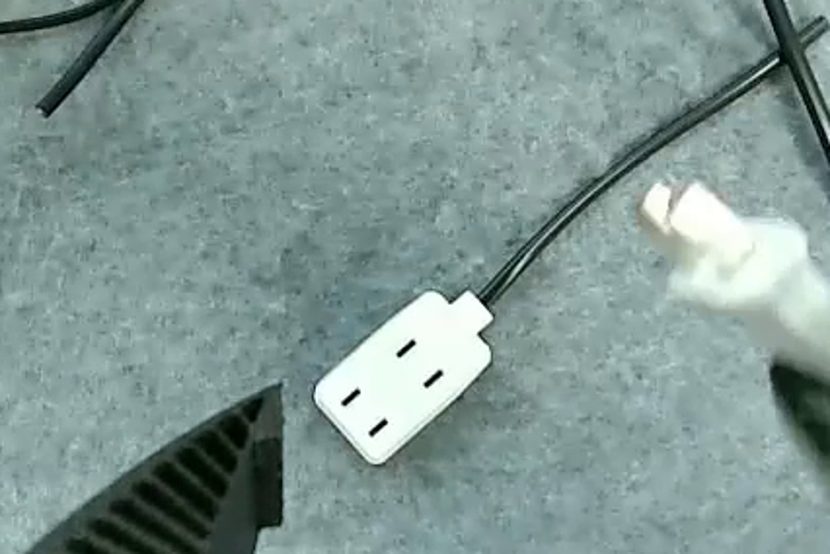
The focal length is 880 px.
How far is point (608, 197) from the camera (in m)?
0.267
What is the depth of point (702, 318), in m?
0.265
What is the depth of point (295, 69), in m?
0.275
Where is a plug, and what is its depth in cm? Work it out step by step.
Location: (421, 361)
Edge pixels: (342, 431), (482, 304)
Size in the image = sqrt((482 - 342)^2 + (431 - 304)^2) = 189 px
True size: about 5.6 cm
Depth = focal length * true size / size in the image = 880 * 5.6 / 189 = 26.1 cm
